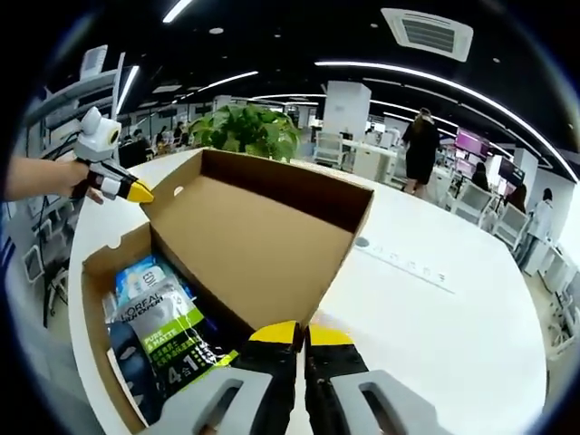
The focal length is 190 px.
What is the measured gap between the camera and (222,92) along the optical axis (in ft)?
16.13

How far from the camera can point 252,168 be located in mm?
237

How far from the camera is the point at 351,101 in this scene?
442.9cm

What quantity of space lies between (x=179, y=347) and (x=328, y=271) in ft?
0.51

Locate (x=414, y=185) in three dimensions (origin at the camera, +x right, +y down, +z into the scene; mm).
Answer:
(1672, -673, 2328)

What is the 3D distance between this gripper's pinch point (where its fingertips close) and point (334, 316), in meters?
0.15

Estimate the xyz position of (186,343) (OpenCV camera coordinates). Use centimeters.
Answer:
(-10.2, 10.1, 13.2)

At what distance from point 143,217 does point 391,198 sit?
2.927 feet

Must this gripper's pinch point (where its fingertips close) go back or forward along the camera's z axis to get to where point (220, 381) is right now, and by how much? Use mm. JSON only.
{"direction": "back", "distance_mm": 79}

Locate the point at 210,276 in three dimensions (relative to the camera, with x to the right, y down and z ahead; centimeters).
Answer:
(-8.8, 4.5, 17.6)

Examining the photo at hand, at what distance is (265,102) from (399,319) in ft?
23.34

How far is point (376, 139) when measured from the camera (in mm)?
4592

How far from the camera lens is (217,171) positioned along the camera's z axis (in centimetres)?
27.5

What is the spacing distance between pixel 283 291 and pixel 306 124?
644.6cm

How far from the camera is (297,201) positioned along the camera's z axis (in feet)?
0.71

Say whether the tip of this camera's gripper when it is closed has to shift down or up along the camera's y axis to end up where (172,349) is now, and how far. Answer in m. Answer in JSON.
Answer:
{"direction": "down", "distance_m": 0.051}

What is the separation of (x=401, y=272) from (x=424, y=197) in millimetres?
2707

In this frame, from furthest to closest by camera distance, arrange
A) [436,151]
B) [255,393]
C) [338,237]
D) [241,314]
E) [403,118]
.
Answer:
1. [403,118]
2. [436,151]
3. [338,237]
4. [241,314]
5. [255,393]

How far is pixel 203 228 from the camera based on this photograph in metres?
0.21

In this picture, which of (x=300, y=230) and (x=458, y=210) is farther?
(x=458, y=210)

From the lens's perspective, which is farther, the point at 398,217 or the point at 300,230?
the point at 398,217

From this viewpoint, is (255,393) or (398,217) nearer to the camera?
(255,393)

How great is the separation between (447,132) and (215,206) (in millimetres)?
7272

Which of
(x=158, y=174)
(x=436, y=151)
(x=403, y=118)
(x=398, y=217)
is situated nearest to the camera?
(x=398, y=217)

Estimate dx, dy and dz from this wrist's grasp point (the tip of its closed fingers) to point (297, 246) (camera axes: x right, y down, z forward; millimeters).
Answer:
(-11, -41, 53)

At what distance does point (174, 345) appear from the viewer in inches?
4.95

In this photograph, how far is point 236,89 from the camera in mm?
4915
